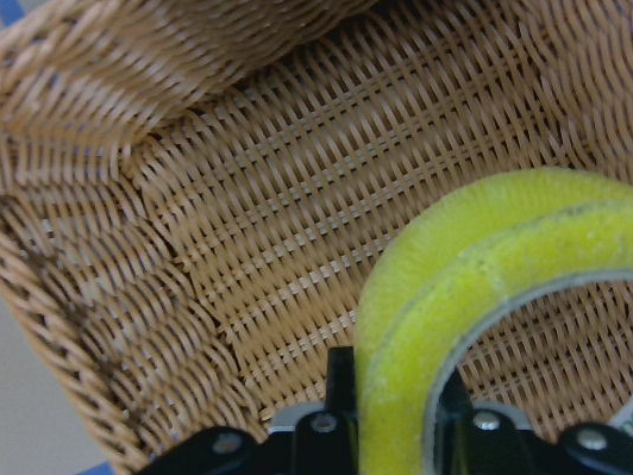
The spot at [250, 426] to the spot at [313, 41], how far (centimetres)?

17.3 cm

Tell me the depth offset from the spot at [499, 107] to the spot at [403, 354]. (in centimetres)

-11.6 cm

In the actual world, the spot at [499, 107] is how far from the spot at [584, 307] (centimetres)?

9.6 cm

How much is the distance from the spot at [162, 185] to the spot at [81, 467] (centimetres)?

15.1 cm

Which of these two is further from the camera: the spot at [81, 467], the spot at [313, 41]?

The spot at [81, 467]

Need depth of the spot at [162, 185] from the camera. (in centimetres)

25.0 cm

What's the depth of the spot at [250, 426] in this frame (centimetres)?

25.7 cm

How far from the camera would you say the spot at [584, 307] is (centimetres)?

24.0 cm

